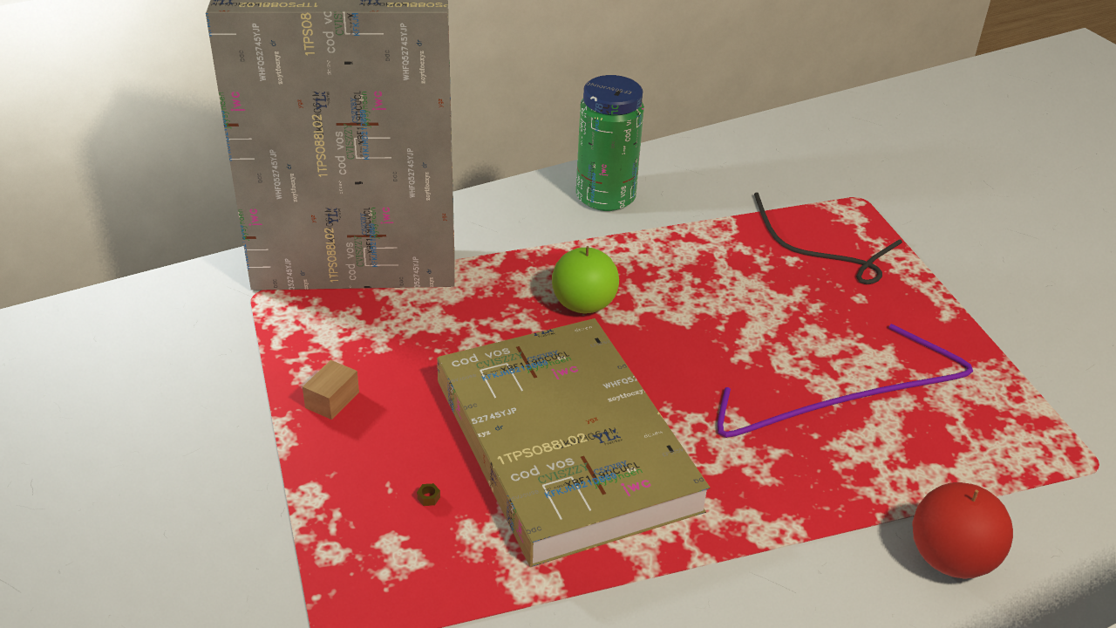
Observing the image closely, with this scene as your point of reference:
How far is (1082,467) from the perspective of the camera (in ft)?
3.323

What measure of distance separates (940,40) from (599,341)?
102.4 centimetres

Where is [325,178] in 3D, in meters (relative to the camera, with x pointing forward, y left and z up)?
(1.083, 0.210, 0.122)

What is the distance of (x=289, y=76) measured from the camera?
1.016m

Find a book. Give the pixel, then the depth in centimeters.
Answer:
(568, 440), 97.6 centimeters

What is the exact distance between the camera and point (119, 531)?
0.927 metres

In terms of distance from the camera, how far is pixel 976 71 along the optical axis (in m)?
1.560

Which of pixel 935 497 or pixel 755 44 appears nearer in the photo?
pixel 935 497

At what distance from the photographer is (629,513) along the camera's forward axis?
3.031ft

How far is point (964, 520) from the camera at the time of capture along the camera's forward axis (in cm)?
88.2

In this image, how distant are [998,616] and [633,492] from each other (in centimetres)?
28.6

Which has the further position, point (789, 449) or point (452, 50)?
point (452, 50)

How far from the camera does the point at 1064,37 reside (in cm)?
164.3

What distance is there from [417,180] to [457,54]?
1.246ft

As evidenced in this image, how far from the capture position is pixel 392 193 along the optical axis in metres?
1.098

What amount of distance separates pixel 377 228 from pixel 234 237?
36.9 cm

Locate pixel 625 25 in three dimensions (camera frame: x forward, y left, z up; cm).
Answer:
(151.7, -8.5, 36.4)

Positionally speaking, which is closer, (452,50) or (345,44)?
(345,44)
